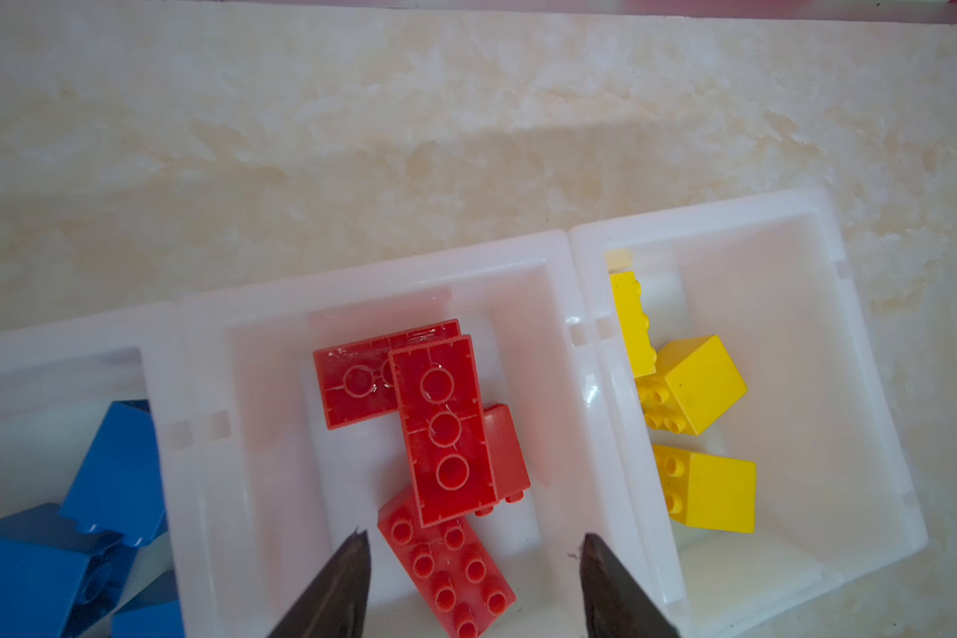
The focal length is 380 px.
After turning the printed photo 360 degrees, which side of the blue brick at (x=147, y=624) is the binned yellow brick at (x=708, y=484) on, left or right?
Right

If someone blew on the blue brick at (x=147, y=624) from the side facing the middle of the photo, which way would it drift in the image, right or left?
Left

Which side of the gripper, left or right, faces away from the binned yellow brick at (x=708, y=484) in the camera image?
Left

